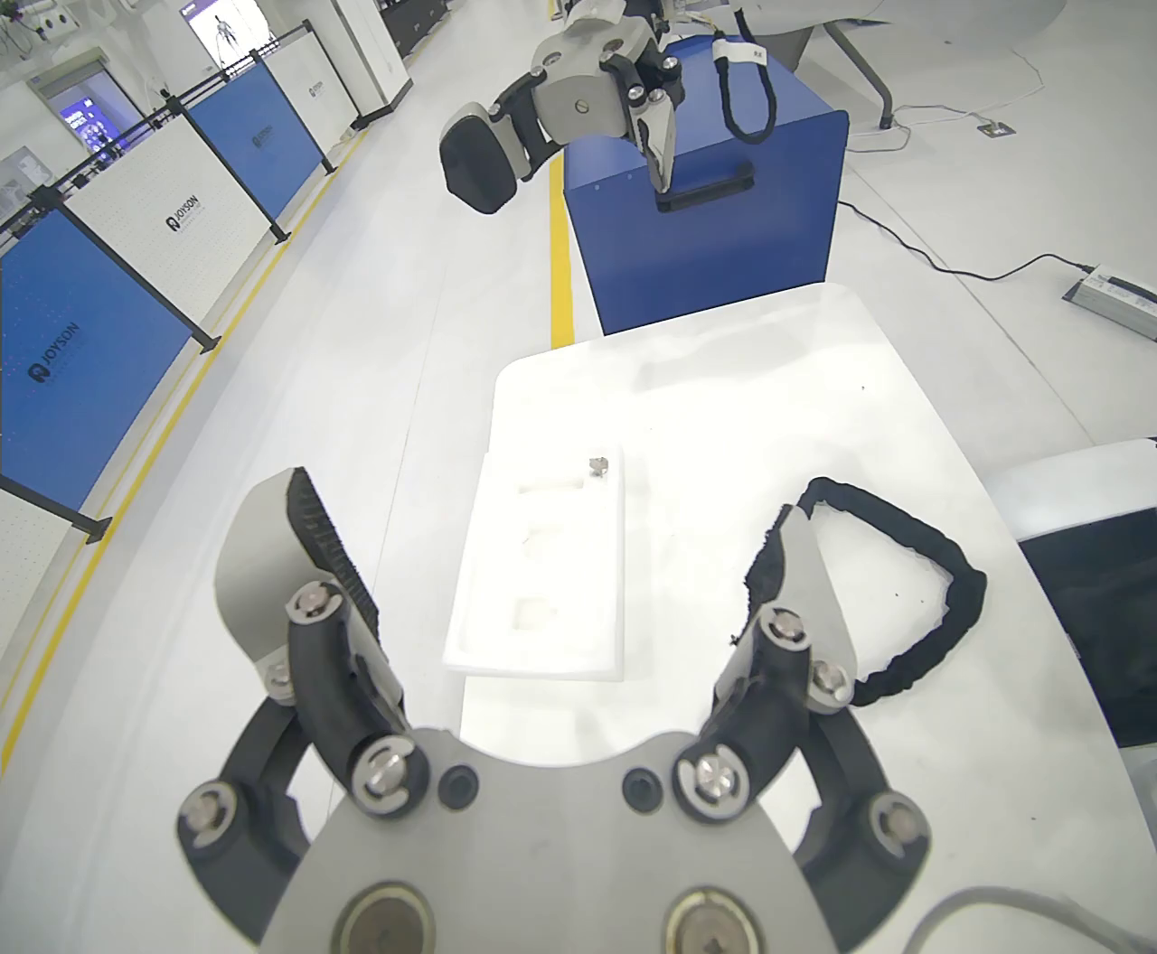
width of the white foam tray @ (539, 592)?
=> Best guess: 20.6 cm.
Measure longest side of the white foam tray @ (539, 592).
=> I'd say 30.3 cm.
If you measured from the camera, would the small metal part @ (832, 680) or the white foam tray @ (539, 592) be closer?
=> The nearer one is the small metal part.
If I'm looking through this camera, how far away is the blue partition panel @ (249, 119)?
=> I'd say 333.9 cm.
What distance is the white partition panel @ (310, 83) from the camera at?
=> Its depth is about 410.4 cm.
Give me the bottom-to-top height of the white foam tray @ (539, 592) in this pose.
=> Its top is 4.4 cm up.
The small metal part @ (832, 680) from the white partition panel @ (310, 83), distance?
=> About 631.7 cm, straight-line.
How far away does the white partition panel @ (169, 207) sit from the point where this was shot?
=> Somewhere near 265.8 cm.
